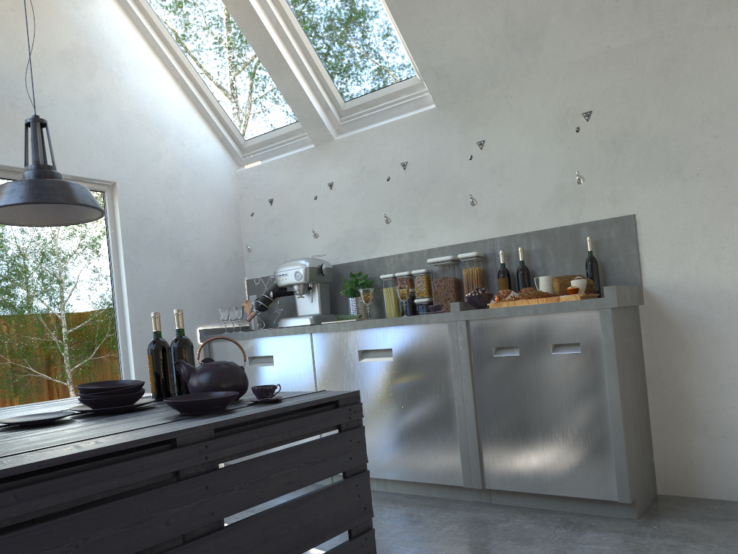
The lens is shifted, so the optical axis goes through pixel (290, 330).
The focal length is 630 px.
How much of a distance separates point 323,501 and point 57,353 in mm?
2514

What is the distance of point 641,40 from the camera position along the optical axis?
10.7ft

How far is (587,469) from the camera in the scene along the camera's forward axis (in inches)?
119

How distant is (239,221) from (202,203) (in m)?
0.41

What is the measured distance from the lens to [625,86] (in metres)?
3.31

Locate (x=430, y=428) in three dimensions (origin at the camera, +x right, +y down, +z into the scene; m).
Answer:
(0.78, 0.55, 3.55)

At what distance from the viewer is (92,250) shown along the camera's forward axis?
164 inches

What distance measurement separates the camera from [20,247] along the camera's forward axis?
3780mm

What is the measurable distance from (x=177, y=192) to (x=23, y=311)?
1.49 m

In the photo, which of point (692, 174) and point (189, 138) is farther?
point (189, 138)

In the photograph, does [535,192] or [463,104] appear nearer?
[535,192]

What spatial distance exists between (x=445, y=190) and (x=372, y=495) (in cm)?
195

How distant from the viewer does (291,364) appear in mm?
4174

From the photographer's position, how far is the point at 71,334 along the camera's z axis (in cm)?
399

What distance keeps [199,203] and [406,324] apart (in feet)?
6.75

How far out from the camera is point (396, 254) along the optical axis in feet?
13.9

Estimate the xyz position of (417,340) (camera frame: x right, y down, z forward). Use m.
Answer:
(0.72, 0.05, 3.57)

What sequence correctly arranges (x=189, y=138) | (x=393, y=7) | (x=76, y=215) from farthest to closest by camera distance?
(x=189, y=138)
(x=393, y=7)
(x=76, y=215)

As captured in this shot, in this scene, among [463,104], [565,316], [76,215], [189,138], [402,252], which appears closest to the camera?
[76,215]

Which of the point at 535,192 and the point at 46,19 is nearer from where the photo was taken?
the point at 535,192

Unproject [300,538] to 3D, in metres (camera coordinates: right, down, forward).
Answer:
(0.02, 0.62, 1.87)

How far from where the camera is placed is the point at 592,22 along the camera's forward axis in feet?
10.7

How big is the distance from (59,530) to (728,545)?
8.59 ft
